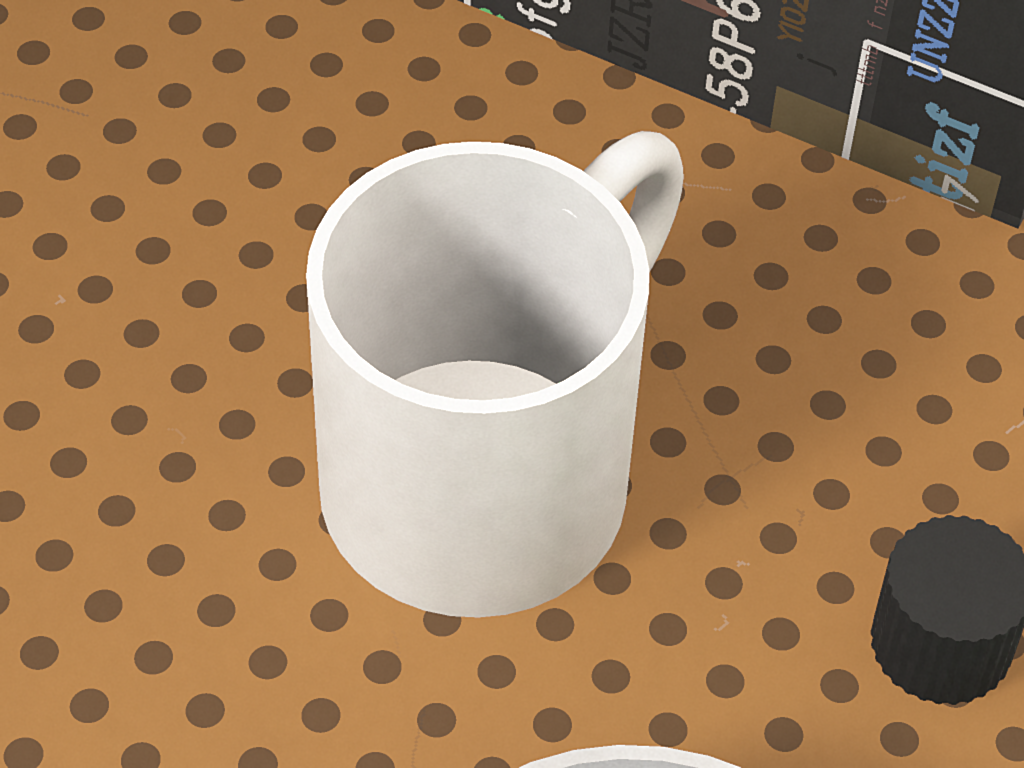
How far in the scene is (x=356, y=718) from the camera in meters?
0.57

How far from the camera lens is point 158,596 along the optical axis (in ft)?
1.91

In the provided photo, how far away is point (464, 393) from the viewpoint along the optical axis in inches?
24.05

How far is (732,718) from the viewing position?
569mm

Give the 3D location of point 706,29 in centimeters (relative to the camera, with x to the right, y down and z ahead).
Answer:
(4.6, -8.5, 64.8)

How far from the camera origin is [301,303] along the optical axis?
0.63 m

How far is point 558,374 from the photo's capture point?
610 mm

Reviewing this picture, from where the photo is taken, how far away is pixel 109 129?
65.9cm

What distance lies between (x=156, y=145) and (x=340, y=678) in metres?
0.15

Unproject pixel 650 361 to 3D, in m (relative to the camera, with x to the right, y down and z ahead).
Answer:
(0.032, -0.005, 0.622)

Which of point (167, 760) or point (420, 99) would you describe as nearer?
point (167, 760)

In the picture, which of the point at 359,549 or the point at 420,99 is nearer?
the point at 359,549

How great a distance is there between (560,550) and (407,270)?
69mm

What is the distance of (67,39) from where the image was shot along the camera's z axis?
26.58 inches

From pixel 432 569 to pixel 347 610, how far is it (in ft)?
0.08

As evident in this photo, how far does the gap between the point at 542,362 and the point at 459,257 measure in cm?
3.8

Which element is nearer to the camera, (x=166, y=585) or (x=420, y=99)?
(x=166, y=585)

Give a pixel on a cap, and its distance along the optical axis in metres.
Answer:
[950,609], 0.555 metres
